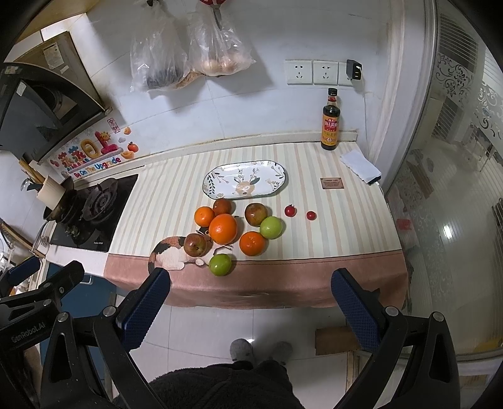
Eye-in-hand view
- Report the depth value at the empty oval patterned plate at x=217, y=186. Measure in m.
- ~0.653 m.
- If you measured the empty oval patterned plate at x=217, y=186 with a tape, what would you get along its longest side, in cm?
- ~28.4 cm.
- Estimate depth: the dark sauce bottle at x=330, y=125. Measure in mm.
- ~588 mm.
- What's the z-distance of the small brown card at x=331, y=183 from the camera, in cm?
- ~59.2 cm.
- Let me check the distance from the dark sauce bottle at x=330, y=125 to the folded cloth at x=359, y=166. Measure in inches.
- ~7.0 in.
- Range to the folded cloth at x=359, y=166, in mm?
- ~594 mm.
